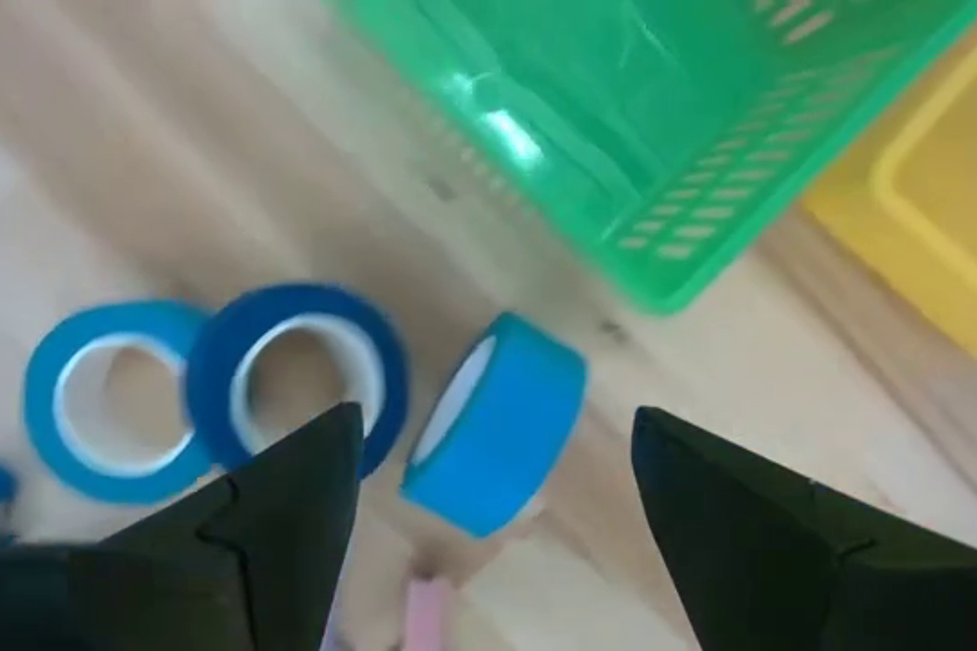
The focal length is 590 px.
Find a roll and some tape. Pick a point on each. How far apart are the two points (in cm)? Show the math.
Roll: at (275, 310), depth: about 16.0 cm
Tape: at (498, 431), depth: about 14.2 cm
Gap across the image: about 6.6 cm
Depth gap = 16.0 - 14.2 = 1.8 cm
Distance = sqrt(gap across the image^2 + depth gap^2) = sqrt(6.6^2 + 1.8^2) = 6.8 cm
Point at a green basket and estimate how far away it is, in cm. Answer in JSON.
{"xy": [657, 111], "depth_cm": 19.4}
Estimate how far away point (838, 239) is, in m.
0.20
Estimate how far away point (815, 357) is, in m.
0.20
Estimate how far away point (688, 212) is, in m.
0.17
